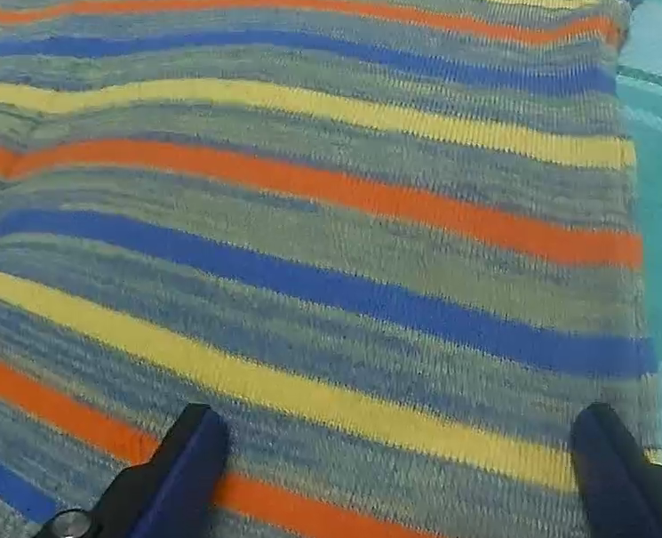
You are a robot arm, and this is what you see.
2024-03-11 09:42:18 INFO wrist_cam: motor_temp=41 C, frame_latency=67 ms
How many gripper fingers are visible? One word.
Two

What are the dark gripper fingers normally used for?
They are used to grasp and hold objects.

camera to the striped sweater seen at (299, 208) distance pls
(Unit: cm) A rough figure will do.
13

Can you measure the spot at pixel (380, 94) to the striped sweater seen at (299, 208) (cm)? A rough figure will do.
5

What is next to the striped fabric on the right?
A teal-green surface

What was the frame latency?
67 ms

